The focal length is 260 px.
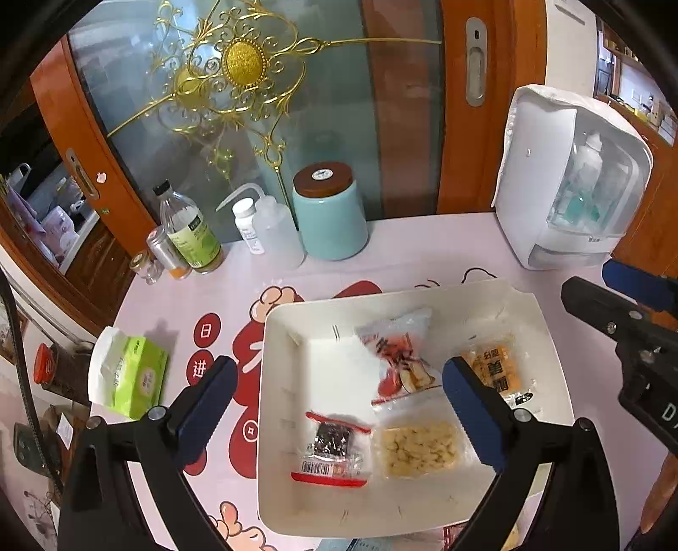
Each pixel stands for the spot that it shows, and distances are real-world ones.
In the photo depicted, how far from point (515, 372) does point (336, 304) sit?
22.4 cm

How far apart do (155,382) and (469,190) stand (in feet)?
2.15

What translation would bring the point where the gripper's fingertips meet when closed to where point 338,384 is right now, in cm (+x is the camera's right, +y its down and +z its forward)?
(0.2, 8.6, 18.0)

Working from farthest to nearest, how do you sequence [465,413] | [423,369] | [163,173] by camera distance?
[163,173]
[423,369]
[465,413]

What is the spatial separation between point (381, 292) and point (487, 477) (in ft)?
0.98

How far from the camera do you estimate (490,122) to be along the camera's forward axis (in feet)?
1.05

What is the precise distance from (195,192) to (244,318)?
11.09 inches

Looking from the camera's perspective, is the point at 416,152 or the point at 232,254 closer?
the point at 416,152

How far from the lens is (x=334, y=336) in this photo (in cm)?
33.9

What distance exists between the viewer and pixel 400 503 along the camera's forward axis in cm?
20.8

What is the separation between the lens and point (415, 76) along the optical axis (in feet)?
0.96

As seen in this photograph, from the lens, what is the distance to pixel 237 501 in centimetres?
22.7

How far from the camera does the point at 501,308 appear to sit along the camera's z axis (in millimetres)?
301

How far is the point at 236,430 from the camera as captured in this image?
0.29 m

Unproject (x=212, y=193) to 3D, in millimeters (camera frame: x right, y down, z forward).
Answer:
(-250, -188, 455)

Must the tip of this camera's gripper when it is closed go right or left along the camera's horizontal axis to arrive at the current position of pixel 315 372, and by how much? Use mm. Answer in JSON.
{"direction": "left", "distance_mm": 28}

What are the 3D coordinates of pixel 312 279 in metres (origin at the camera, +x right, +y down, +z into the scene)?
(-0.039, -0.012, 0.416)

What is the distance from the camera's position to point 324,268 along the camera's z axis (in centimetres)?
42.7

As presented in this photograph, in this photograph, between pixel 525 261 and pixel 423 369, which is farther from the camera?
pixel 525 261

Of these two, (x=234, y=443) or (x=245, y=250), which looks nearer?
(x=234, y=443)

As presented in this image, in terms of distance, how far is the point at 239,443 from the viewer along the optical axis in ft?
0.91

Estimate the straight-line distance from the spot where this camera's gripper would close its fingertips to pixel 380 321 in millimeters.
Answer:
184

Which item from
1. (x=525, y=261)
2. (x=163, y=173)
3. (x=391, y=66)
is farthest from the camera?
(x=163, y=173)

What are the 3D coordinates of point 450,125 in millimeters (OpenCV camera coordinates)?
(188, -270, 343)

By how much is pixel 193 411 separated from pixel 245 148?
440 mm

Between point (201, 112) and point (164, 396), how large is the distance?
466 millimetres

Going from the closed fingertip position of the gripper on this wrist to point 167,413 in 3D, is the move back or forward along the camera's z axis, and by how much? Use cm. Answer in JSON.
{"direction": "back", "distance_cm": 6.9}
